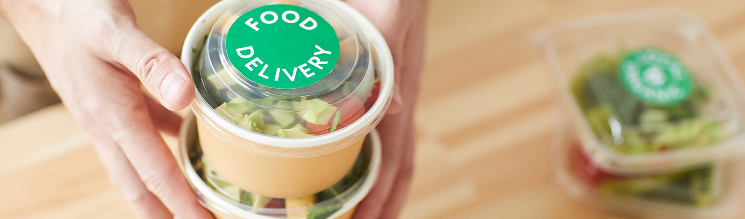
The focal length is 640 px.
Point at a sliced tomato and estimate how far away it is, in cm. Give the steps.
Pixel: (346, 116)
Edge pixels: (310, 132), (363, 103)
Size in the image = sqrt((363 - 310)^2 + (132 - 103)^2) = 60 px
Physical size ≈ 3.9 cm
Depth = focal length * physical size / size in the image = 640 * 3.9 / 60 = 41.6 cm
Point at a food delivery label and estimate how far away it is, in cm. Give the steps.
Pixel: (281, 46)
Edge pixels: (225, 40), (338, 52)
Size in the image = sqrt((338 - 225)^2 + (52 - 40)^2) = 114 px
Physical size ≈ 7.3 cm
Depth = focal length * physical size / size in the image = 640 * 7.3 / 114 = 41.0 cm
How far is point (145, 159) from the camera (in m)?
0.496
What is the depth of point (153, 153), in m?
0.495
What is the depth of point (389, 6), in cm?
55.4
